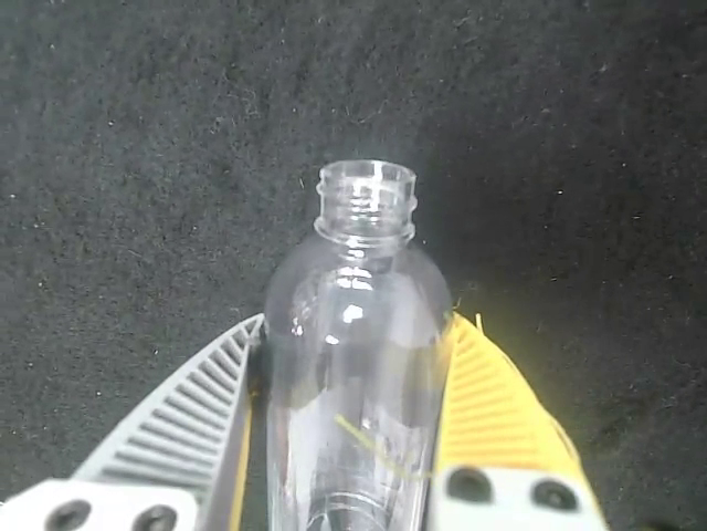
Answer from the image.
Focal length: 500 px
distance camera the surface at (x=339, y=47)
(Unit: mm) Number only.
148
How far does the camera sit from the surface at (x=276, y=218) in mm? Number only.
167
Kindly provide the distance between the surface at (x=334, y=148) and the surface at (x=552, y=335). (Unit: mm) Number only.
99
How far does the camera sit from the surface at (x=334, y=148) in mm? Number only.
158
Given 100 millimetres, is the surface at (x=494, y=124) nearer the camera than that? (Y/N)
N
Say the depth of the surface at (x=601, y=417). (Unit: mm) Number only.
184
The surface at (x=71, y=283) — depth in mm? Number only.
180
